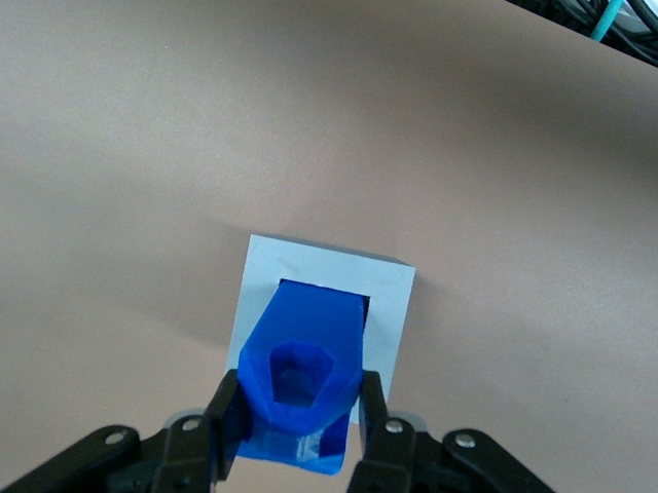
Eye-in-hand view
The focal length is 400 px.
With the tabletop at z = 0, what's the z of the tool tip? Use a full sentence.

The tool tip's height over the tabletop is 5.4 inches.

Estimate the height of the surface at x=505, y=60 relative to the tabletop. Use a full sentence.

Measured up from the tabletop, the surface at x=505, y=60 is at 0.0 inches.

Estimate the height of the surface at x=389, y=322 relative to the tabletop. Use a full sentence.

The surface at x=389, y=322 is 3.4 inches above the tabletop.

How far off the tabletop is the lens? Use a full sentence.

The lens's height over the tabletop is 11.4 inches.

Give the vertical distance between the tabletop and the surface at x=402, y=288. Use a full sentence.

The surface at x=402, y=288 is 3.4 inches above the tabletop.

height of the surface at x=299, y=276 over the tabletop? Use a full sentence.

Relative to the tabletop, the height of the surface at x=299, y=276 is 3.3 inches.

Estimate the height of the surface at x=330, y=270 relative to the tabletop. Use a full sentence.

The surface at x=330, y=270 is 3.3 inches above the tabletop.

